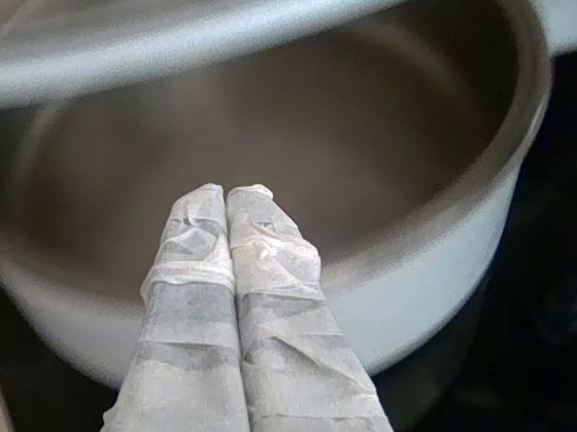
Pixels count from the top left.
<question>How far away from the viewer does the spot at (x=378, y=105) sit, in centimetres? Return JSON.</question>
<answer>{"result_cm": 45.9}</answer>
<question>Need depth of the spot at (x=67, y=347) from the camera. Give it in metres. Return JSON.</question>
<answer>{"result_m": 0.346}</answer>
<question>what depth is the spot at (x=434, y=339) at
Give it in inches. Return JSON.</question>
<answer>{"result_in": 14.5}</answer>
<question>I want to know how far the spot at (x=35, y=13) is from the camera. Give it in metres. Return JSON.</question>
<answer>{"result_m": 0.408}</answer>
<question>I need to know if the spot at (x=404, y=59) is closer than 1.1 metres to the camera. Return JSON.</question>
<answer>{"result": true}</answer>
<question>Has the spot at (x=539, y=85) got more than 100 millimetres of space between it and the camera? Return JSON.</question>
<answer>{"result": true}</answer>
